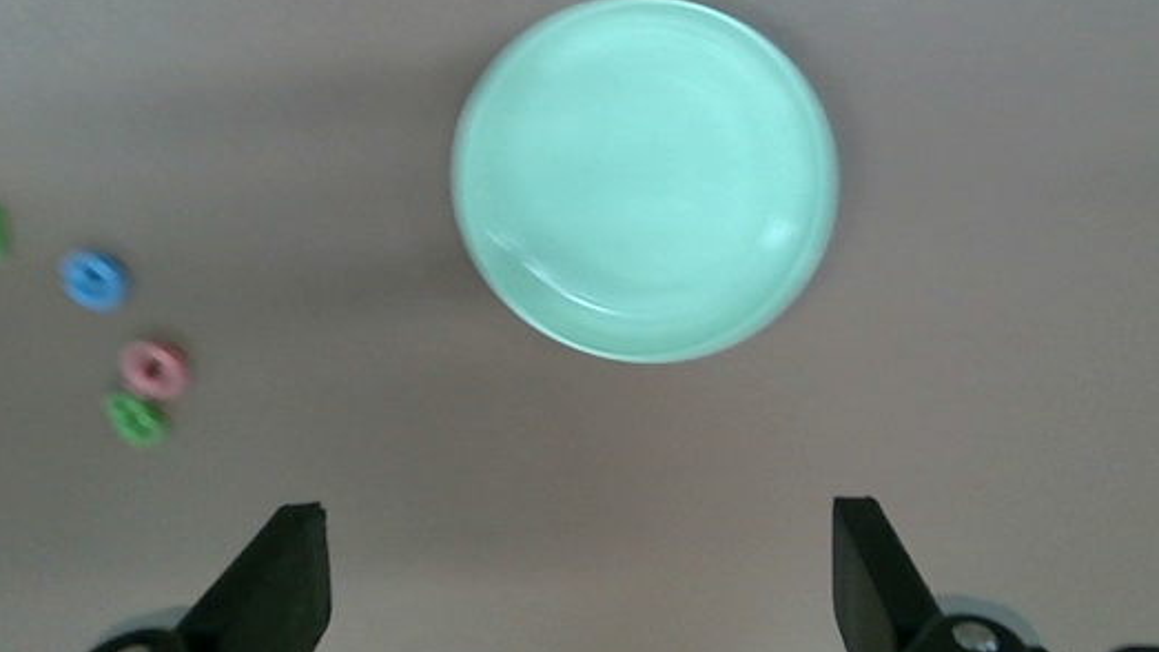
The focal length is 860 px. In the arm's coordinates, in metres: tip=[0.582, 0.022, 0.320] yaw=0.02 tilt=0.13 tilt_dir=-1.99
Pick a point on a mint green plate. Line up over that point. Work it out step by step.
Mint green plate: at (648, 167)
Going straight down, the gripper lands at: (643, 174)
Gap right in the image ≈ 0.003 m
Gap up in the image ≈ 0.004 m
Image right, in the arm's axes = (cos(yaw), sin(yaw)) = (cos(0.02), sin(0.02)) = (1.000, 0.020)
Image up, in the arm's axes = (-sin(yaw), cos(yaw)) = (-0.020, 1.000)
Move = gap right × image right + gap up × image up = 0.003 × (1.000, 0.020) + 0.004 × (-0.020, 1.000) = (0.003, 0.004) m
Goal = tip + move = (0.582, 0.022) + (0.003, 0.004) = (0.585, 0.026) m
Length of the move = √(0.003² + 0.004²) = 0.005 m
Already lined up (within 0.02 m)? 0.005 < 0.02, so yes
